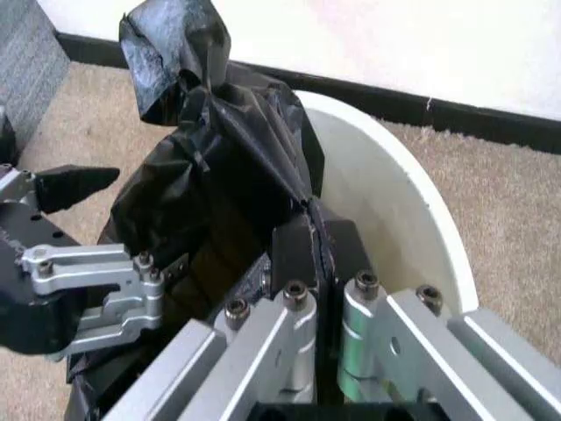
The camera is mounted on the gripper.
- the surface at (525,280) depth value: 437 millimeters
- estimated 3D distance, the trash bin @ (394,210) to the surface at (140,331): 197 millimeters
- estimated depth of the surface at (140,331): 166 millimeters
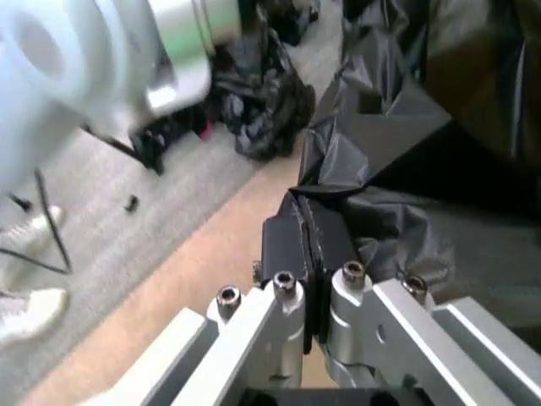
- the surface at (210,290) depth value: 659 millimeters
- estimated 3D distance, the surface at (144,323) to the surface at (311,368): 432 millimeters
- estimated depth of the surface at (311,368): 483 millimeters
